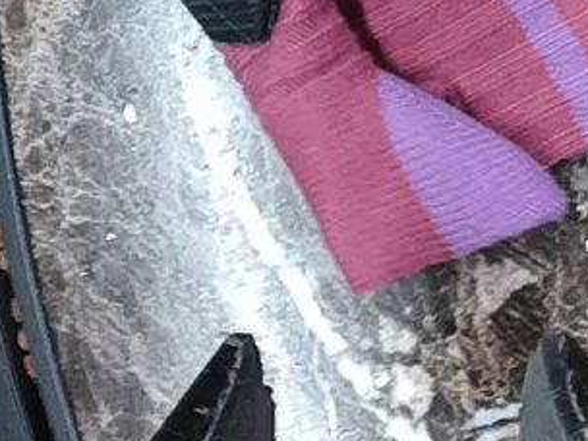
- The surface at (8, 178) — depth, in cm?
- ~19.0 centimetres
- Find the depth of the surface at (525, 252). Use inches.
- ~6.1 inches
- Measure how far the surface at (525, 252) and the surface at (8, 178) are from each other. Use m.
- ~0.148 metres
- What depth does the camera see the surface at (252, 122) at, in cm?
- ~17.0 centimetres
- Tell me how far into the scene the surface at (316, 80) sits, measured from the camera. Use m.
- ~0.142 metres
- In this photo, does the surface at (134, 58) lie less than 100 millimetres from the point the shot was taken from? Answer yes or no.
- no
